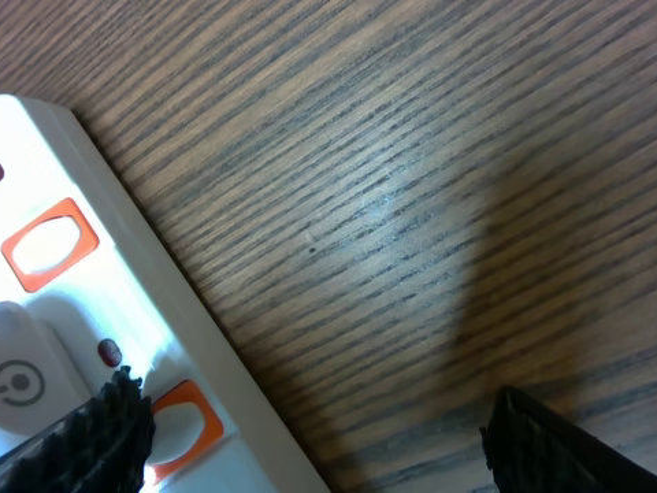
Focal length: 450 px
Prompt: If I drew a straight line from the point at (337, 404) to the strip seen at (100, 180), how long would it be?
1) 16 centimeters 2) 9 centimeters
Response: 2) 9 centimeters

Prompt: Estimate the camera's range to the point at (336, 333).
1) 16 centimeters 2) 11 centimeters
Response: 2) 11 centimeters

Prompt: In three-dimensional space, how far apart are the point at (426, 393) and the point at (456, 473)? Round it.
Response: 2 centimeters

Prompt: Next, the distance between the point at (292, 30) and the point at (262, 245).
1) 5 centimeters 2) 3 centimeters
Response: 1) 5 centimeters

Prompt: Work out how far the strip seen at (100, 180) is from the camera's viewpoint.
1) 12 centimeters 2) 25 centimeters 3) 3 centimeters 4) 6 centimeters
Response: 1) 12 centimeters

